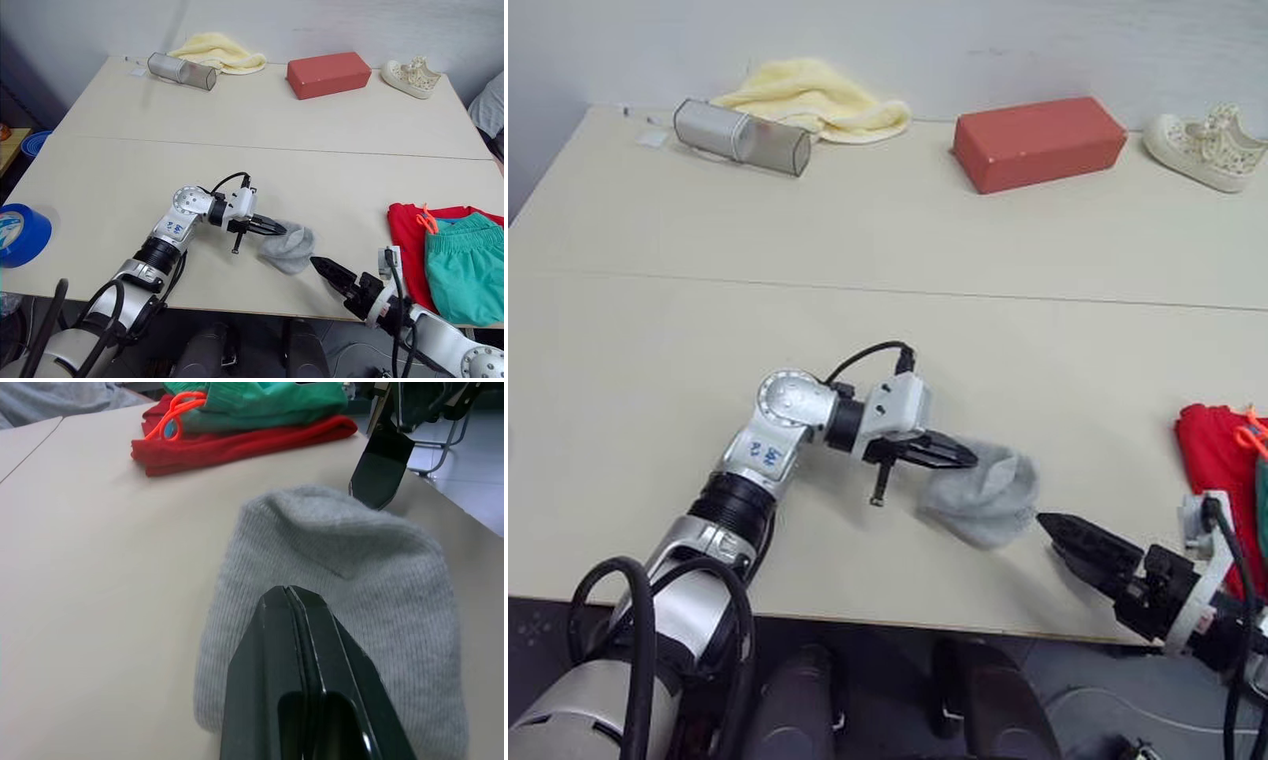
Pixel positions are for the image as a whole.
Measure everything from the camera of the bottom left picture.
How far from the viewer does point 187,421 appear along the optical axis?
1.028 ft

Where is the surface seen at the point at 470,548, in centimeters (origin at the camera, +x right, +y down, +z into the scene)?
(13.6, -1.4, 18.9)

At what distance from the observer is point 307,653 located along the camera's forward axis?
63mm

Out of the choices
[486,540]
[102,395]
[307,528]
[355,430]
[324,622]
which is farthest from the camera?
[102,395]

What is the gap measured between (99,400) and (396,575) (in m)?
0.990

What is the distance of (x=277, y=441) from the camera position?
31.6cm

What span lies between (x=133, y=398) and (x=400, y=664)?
3.552 ft

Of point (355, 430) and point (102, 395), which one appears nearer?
point (355, 430)

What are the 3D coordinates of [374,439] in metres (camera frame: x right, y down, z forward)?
(0.082, -0.087, 0.203)

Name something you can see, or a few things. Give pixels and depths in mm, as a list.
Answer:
- grey knit (379, 587): 95 mm

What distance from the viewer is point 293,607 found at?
75mm

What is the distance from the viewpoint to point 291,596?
79 millimetres

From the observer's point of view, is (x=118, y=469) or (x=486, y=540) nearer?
(x=486, y=540)

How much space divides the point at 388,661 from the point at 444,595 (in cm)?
2.6

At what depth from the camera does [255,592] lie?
97 millimetres

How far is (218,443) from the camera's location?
30.9 centimetres

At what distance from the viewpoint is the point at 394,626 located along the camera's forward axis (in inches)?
3.46
